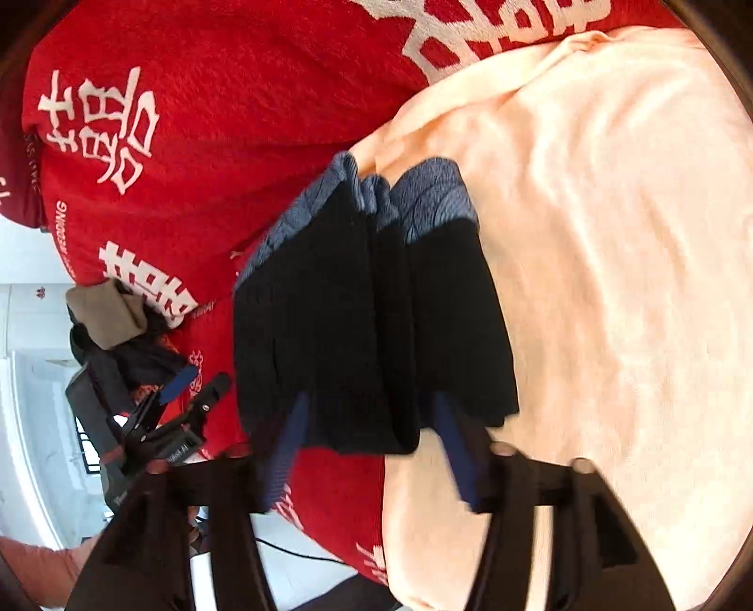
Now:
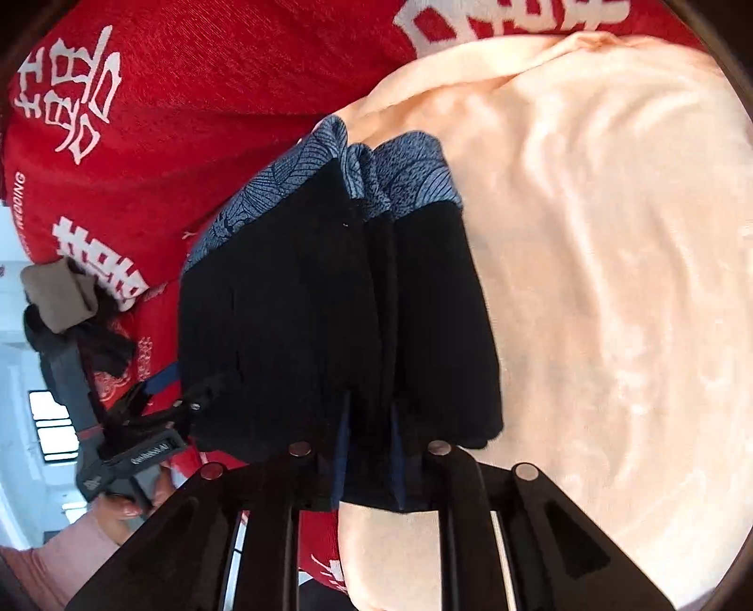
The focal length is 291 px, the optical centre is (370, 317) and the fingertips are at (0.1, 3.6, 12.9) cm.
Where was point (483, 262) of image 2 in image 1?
[499, 267]
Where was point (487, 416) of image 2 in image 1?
[504, 401]
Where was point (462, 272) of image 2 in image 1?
[475, 276]
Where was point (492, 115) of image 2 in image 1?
[500, 130]
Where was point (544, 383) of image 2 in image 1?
[557, 369]
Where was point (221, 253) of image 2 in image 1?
[265, 269]
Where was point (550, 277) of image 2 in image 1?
[558, 273]
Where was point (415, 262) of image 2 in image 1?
[434, 269]
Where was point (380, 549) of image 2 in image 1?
[422, 527]
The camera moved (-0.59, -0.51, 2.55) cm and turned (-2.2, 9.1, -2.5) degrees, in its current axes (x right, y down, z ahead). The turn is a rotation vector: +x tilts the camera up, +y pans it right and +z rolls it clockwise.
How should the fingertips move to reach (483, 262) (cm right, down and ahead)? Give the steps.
Same point in image 1: (499, 267)
Lens distortion: too large to triangulate
Depth ≈ 13.7 cm
Right of the camera ≈ 5.7 cm
Down from the camera ≈ -2.8 cm
From the fingertips = (right, down, depth) - fingertips = (5.7, -2.8, 13.7) - (0.1, 3.6, 12.9) = (5.6, -6.4, 0.8) cm
Would closing now pinch that exact spot? no
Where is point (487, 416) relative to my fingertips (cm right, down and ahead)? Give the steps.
Same point in image 1: (504, 401)
Lens distortion: too large to triangulate
Depth ≈ 10.9 cm
Right of the camera ≈ 4.9 cm
Down from the camera ≈ 4.1 cm
From the fingertips = (right, down, depth) - fingertips = (4.9, 4.1, 10.9) - (0.1, 3.6, 12.9) = (4.8, 0.5, -2.0) cm
Would closing now pinch that exact spot? maybe
